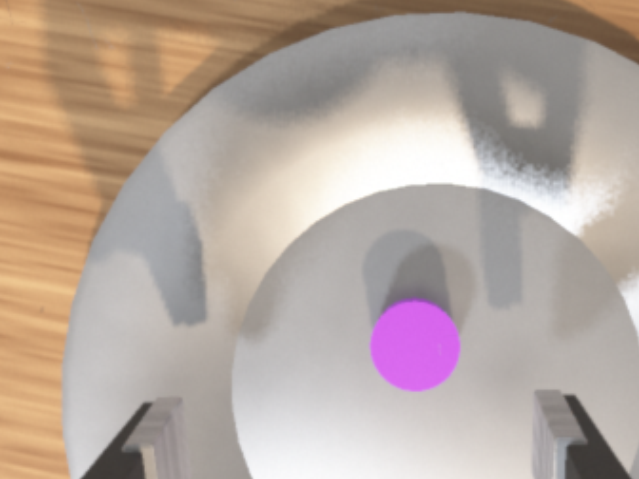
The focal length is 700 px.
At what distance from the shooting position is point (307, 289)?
0.712 feet

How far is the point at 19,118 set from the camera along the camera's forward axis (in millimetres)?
235

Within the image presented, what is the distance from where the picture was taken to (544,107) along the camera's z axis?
0.659ft

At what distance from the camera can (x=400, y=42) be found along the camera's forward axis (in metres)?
0.203

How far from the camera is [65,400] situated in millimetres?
210

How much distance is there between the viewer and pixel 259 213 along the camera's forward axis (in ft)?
0.706

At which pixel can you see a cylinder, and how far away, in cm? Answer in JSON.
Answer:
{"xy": [415, 344], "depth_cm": 19.0}

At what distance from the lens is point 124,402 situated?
213 millimetres

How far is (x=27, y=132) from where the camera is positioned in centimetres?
23.5

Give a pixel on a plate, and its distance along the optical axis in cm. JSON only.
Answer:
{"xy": [542, 282], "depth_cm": 20.8}
